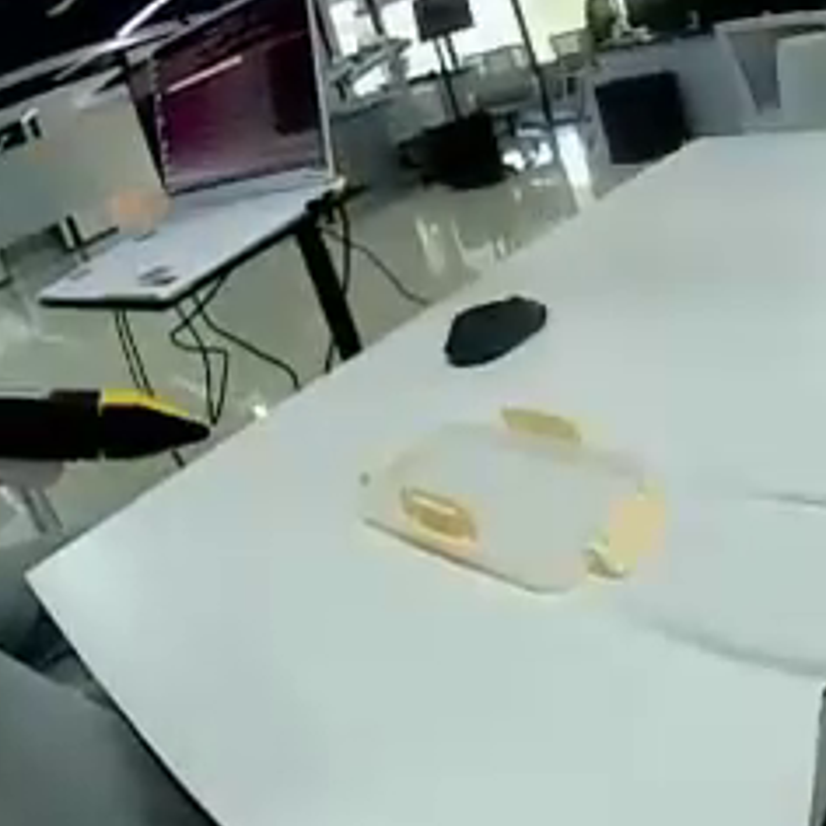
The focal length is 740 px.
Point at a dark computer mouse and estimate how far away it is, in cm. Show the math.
Position in the image: (498, 327)
Edge pixels: (446, 345), (543, 313)
Size in the image = √((543 - 446)² + (345 - 313)²) = 102 px
Real size ≈ 9.3 cm
Distance = focal length × real size / size in the image = 740 × 9.3 / 102 = 67.5 cm
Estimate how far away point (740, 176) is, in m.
0.90
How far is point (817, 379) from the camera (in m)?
0.43
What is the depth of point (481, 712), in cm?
29.0
